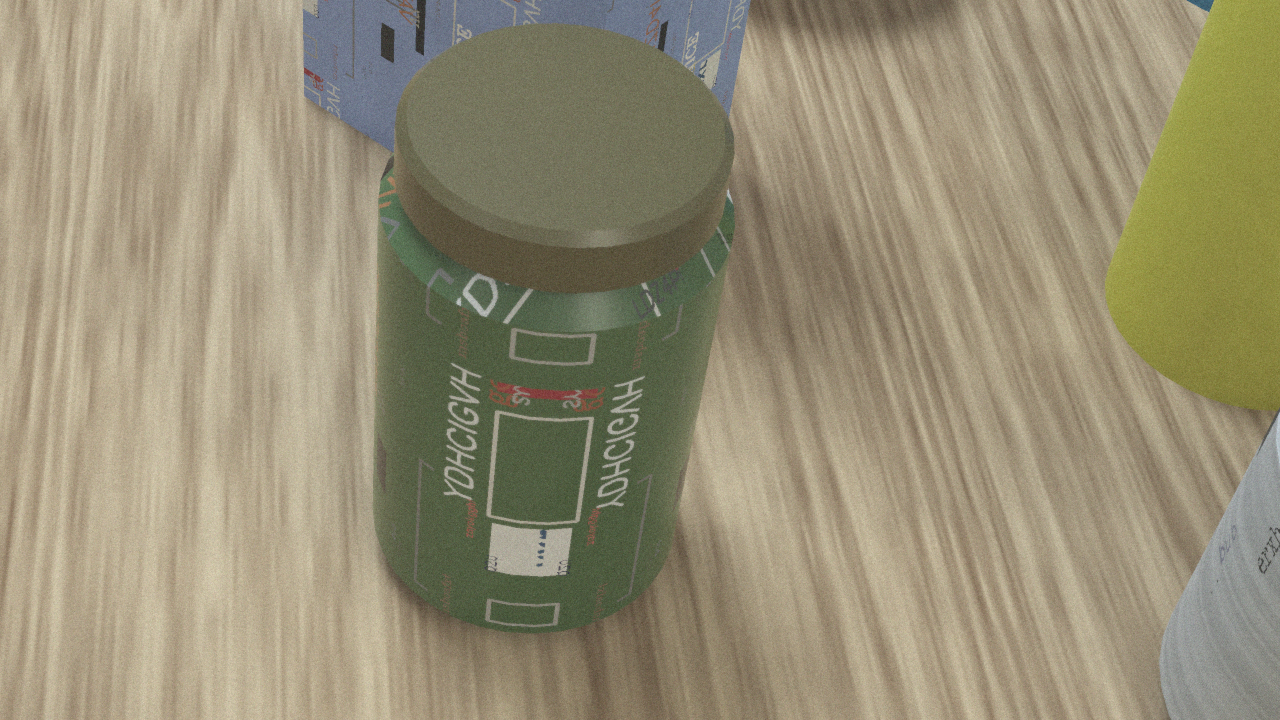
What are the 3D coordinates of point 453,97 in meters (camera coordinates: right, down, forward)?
(-0.034, -0.048, 0.356)

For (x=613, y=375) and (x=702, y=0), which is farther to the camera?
(x=702, y=0)

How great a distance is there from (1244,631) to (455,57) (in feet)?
0.619

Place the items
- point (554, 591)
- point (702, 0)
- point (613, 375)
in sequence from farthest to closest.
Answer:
point (702, 0)
point (554, 591)
point (613, 375)

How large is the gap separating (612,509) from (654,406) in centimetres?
2.8

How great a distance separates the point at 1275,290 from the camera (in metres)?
0.462

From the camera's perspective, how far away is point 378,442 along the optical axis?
0.404 meters

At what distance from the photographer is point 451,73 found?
1.182ft

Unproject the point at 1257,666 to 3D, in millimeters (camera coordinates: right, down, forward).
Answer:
(120, 60, 382)

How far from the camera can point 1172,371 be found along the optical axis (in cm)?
49.3

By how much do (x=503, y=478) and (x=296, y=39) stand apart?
217 millimetres

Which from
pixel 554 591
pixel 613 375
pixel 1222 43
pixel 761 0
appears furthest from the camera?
pixel 761 0

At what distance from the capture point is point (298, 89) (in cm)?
53.4

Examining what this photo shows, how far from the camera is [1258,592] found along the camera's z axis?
1.237ft

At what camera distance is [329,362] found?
1.532 feet

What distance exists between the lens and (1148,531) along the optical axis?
45.9 centimetres

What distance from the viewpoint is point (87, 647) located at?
0.405 metres

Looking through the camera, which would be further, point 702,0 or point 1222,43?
point 702,0

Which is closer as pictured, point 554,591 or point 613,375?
point 613,375

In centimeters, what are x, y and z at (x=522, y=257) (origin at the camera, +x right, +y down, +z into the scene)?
(-2.0, -1.8, 33.8)

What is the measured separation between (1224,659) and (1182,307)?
0.379 ft

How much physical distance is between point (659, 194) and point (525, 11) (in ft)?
0.418
